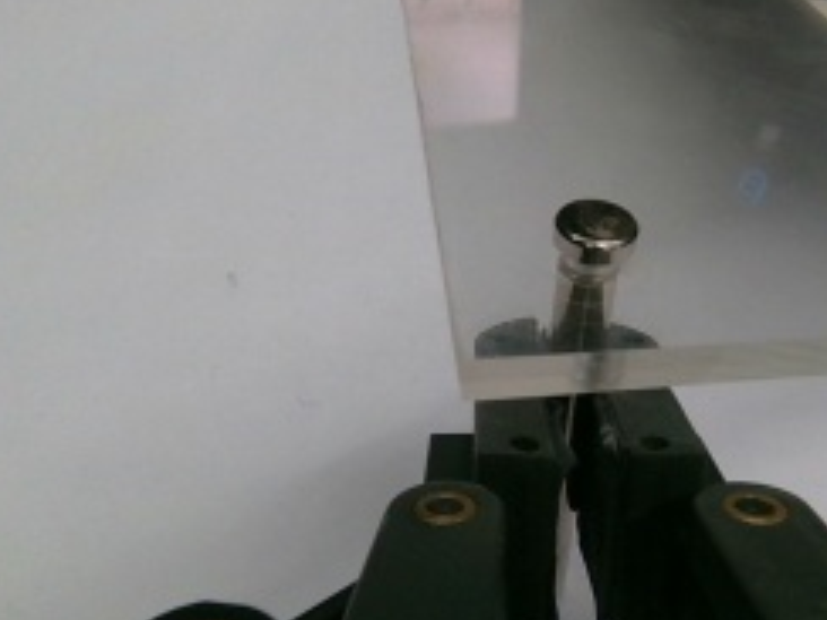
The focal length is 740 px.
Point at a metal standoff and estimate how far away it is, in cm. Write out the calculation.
Position in the image: (594, 228)
Edge pixels: (589, 345), (598, 200)
Apparent size = √((598 - 589)² + (345 - 200)²) = 145 px
Actual size ≈ 1.8 cm
Depth = focal length · actual size / apparent size = 740 · 1.8 / 145 = 9.2 cm
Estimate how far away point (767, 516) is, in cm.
7.1
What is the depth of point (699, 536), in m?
0.071
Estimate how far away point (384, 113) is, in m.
0.182
